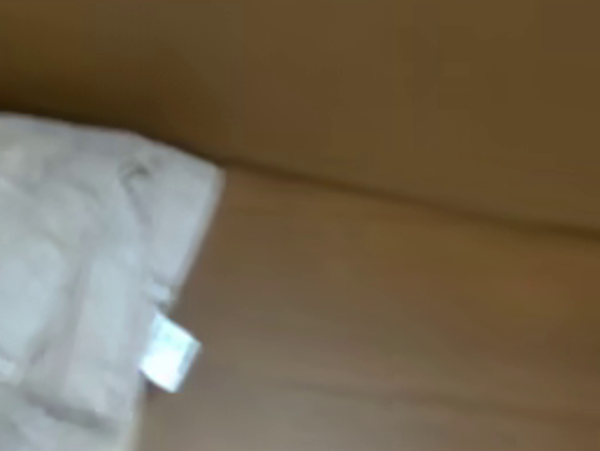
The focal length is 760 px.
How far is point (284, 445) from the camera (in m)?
0.530
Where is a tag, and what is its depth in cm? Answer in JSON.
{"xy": [175, 345], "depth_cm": 48.0}
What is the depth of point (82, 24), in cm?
46.9
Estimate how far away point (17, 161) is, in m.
0.446
